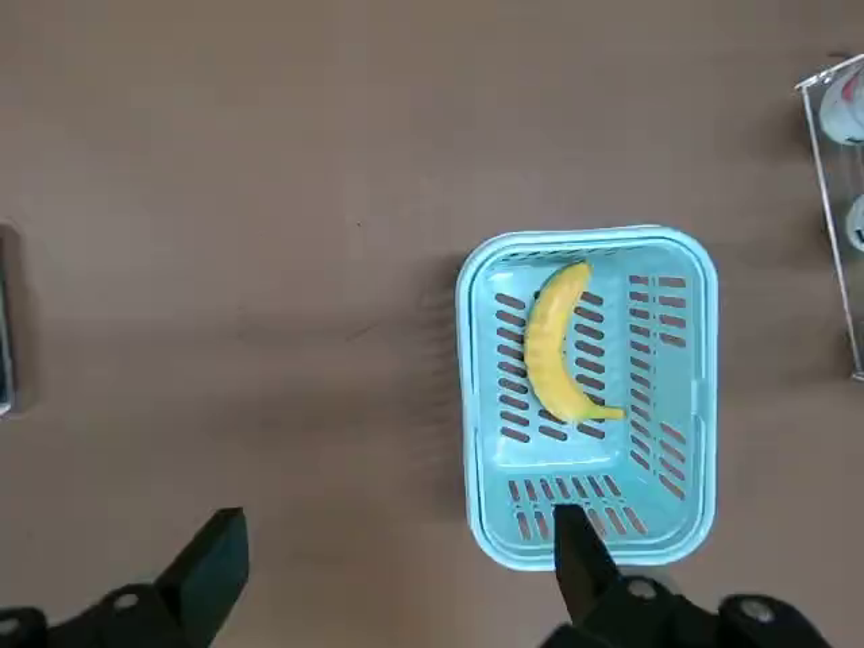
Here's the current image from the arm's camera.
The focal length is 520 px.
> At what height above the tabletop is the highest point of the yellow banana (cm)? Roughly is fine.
3 cm.
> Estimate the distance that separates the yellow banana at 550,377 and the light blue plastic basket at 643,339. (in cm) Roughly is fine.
10 cm.
